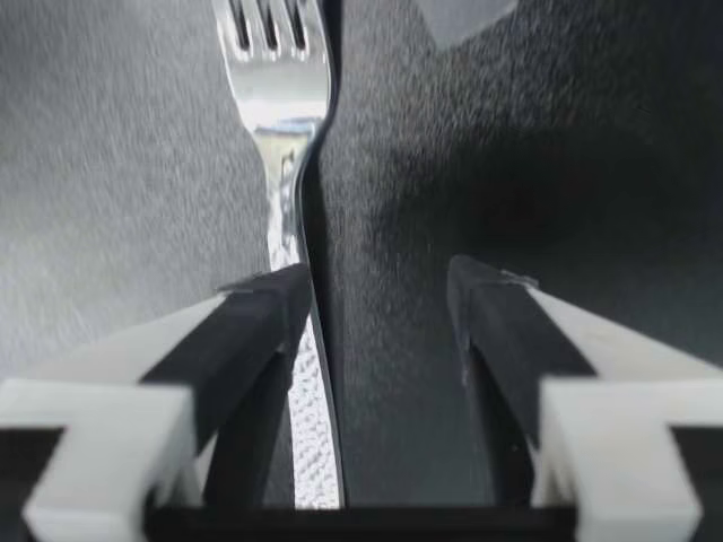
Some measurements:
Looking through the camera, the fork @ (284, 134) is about 169 mm away.
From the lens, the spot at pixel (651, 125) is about 146 mm away.
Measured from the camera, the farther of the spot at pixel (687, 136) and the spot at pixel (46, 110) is the spot at pixel (46, 110).
